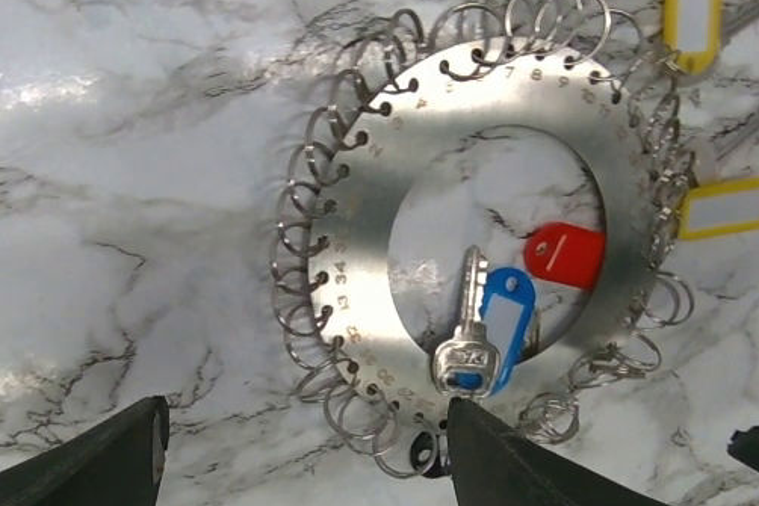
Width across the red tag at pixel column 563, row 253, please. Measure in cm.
2.1 centimeters
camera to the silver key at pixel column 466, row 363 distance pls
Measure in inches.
8.5 inches or so.
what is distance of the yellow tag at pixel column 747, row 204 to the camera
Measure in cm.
Looks like 22.8 centimeters.
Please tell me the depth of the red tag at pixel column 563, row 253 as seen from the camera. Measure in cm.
Maybe 21.8 centimeters.
